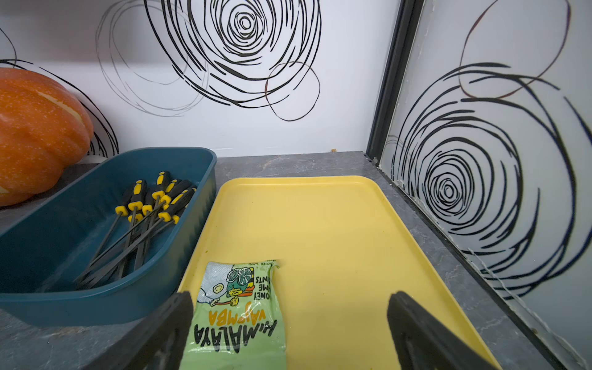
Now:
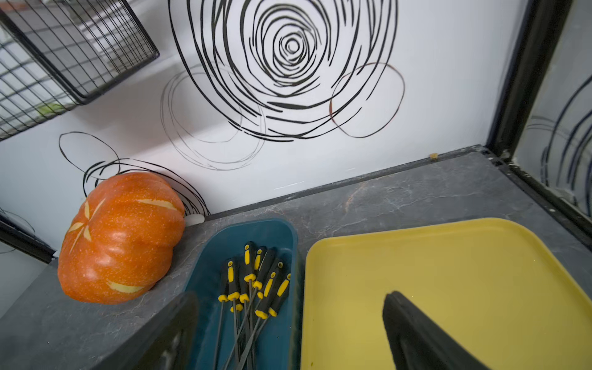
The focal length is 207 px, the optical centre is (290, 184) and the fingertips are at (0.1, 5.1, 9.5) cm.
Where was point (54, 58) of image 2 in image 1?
out of view
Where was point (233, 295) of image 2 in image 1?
[135, 203]
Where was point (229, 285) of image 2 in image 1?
[133, 197]
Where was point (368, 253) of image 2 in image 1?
[274, 189]
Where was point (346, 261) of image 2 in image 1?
[256, 194]
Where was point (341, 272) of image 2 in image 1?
[248, 199]
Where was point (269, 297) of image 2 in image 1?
[176, 204]
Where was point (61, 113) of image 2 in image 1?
out of view
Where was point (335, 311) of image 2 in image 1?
[237, 220]
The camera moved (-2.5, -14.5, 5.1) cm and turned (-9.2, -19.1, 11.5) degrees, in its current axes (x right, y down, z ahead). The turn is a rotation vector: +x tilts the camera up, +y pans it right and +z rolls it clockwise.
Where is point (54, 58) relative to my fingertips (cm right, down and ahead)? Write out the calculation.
In image 1: out of view, so can't triangulate
Estimated depth ≈ 16.8 cm
Right of the camera ≈ -19.2 cm
Down from the camera ≈ -9.6 cm
From the fingertips = (right, down, depth) − fingertips = (-19.2, -9.6, 16.8) − (0.1, 5.1, 9.5) = (-19.3, -14.7, 7.3) cm
Between the fingers? no
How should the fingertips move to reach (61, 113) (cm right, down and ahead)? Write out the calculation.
In image 1: out of view, so can't triangulate
Estimated depth ≈ 18.8 cm
Right of the camera ≈ -20.9 cm
Down from the camera ≈ -6.0 cm
From the fingertips = (right, down, depth) − fingertips = (-20.9, -6.0, 18.8) − (0.1, 5.1, 9.5) = (-21.0, -11.1, 9.3) cm
Between the fingers? no
